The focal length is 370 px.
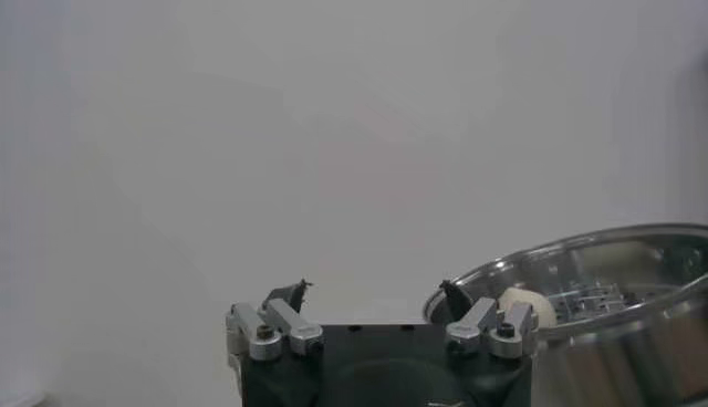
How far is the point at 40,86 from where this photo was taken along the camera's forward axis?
23.80 inches

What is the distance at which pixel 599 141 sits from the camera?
0.776 meters

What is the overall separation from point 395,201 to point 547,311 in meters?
0.331

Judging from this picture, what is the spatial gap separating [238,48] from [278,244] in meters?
0.365

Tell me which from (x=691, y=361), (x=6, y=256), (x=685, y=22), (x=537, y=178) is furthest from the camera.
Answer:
(x=685, y=22)

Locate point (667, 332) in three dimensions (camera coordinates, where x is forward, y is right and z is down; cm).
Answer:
(24.8, 21.4, 8.7)

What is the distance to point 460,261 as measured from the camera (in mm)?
704

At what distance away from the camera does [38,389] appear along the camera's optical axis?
1.968ft

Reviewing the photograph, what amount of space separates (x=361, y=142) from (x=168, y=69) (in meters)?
0.365

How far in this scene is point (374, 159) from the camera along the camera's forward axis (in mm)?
691

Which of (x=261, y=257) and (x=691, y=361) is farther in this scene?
(x=261, y=257)

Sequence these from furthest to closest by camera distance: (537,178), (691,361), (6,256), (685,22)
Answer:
(685,22)
(537,178)
(6,256)
(691,361)

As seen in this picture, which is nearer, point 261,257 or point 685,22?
point 261,257

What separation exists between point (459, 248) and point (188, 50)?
0.619m

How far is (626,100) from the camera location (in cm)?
79.8

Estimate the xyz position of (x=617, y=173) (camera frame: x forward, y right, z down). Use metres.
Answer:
(0.776, 0.564, -0.069)

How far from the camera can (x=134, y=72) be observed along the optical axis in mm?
629

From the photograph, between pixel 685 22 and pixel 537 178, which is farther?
pixel 685 22

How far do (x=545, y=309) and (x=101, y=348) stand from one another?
69.8 centimetres

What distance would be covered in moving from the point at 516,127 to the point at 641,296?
1.370ft

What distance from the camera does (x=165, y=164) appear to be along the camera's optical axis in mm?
636

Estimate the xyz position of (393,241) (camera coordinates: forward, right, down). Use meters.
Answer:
(0.687, 0.071, 0.069)

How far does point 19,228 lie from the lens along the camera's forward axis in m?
0.597
